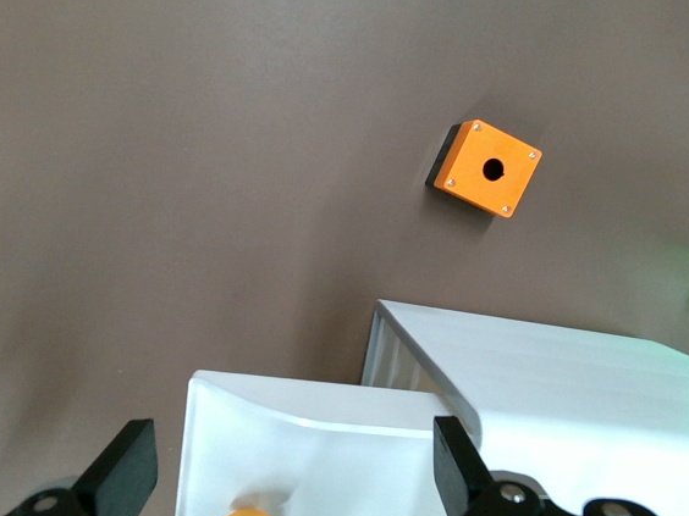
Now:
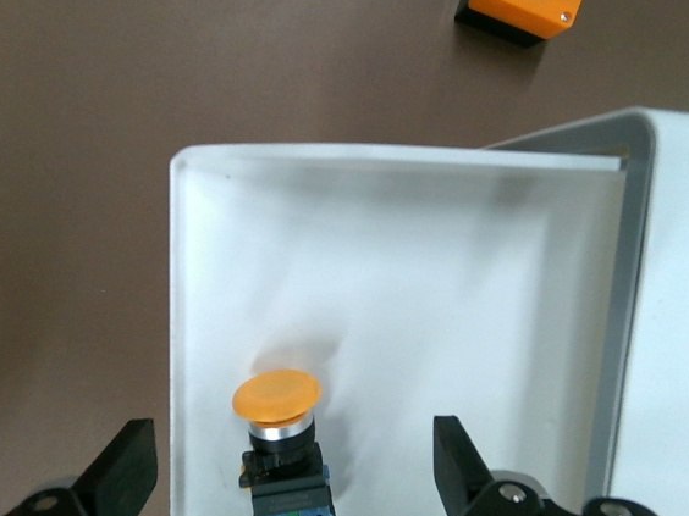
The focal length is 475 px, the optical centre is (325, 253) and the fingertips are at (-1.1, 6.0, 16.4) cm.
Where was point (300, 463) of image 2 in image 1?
out of view
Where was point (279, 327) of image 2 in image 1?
[252, 481]
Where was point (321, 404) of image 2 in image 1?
out of view
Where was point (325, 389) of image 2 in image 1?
out of view
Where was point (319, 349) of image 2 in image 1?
[277, 496]
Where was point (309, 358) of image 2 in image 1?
[270, 501]
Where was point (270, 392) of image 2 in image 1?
out of view
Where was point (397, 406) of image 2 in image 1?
out of view
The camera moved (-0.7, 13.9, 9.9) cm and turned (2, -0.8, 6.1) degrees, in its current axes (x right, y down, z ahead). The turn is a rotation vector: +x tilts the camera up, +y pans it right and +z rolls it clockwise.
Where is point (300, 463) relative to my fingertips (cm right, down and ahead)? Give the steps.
Same point in image 1: out of view, so can't triangulate
Depth ~ 20.1 cm
Right of the camera = (x - centre x) * depth / focal length = (300 - 325) * 20.1 / 475 = -1.1 cm
Down from the camera = (y - centre y) * depth / focal length = (463 - 253) * 20.1 / 475 = 8.9 cm
From the fingertips = (right, down, depth) - fingertips = (-1.1, 8.9, 20.1) - (-1.1, 6.0, 16.4) = (0.0, 2.9, 3.7) cm
If I closed now, would that point be between the fingertips? no
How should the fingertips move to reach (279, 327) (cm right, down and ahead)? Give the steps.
Same point in image 1: (252, 481)
Lens distortion: small
Corrected for the turn = (252, 481) rotated by (-2, 0.8, -6.1) degrees = (283, 508)
Parallax in y = 508 - 327 = 181 px
Pixels from centre = 508 - 253 = 255 px
Depth = (focal length * move down - pixels from centre * move ahead) / parallax = (475 * 13.9 - 255 * 9.9) / 181 = (6602.5 - 2524.5) / 181 = 4078 / 181 = 22.5 cm
Right of the camera = (x - centre x) * depth / focal length = (279 - 325) * 22.5 / 475 = -2.2 cm
Down from the camera = (y - centre y) * depth / focal length = (327 - 253) * 22.5 / 475 = 3.5 cm
From the fingertips = (right, down, depth) - fingertips = (-2.2, 3.5, 22.5) - (-1.1, 6.0, 16.4) = (-1.1, -2.5, 6.1) cm
If I closed now, would that point be between the fingertips? no
